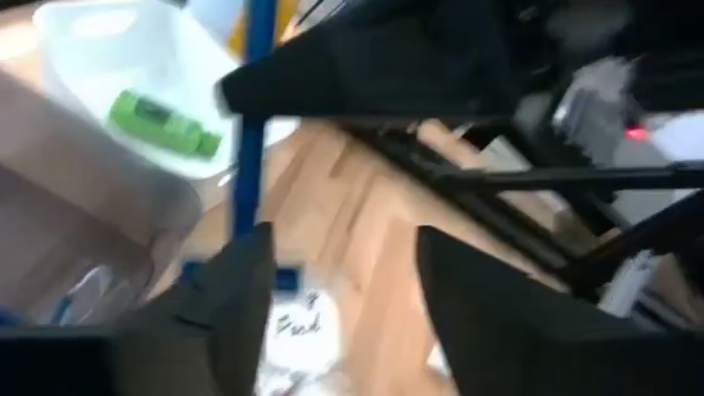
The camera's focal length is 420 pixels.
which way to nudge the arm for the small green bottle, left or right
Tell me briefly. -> Easy: left.
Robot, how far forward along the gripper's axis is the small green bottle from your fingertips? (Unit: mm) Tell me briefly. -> Roughly 257 mm ahead of the tips.
